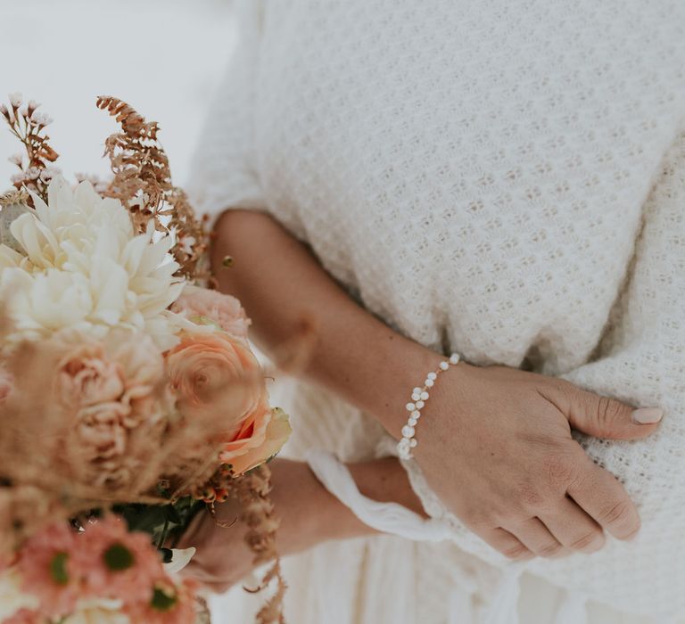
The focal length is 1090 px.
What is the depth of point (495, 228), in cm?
58.5
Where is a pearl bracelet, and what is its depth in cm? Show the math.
Pixel: (418, 406)
Edges: (398, 454), (452, 353)
Span in the image = sqrt((452 - 398)^2 + (454 - 353)^2) = 115 px
Real span ≈ 6.4 cm
Distance from the camera = focal length * real span / span in the image = 1090 * 6.4 / 115 = 60.7 cm
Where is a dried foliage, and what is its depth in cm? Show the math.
Pixel: (151, 185)
Edges: (103, 96), (201, 278)
Span in the image = sqrt((201 - 103)^2 + (278 - 96)^2) = 207 px
Real span ≈ 9.8 cm
Distance from the camera = focal length * real span / span in the image = 1090 * 9.8 / 207 = 51.6 cm
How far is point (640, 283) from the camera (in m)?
0.594
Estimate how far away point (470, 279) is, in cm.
59.6
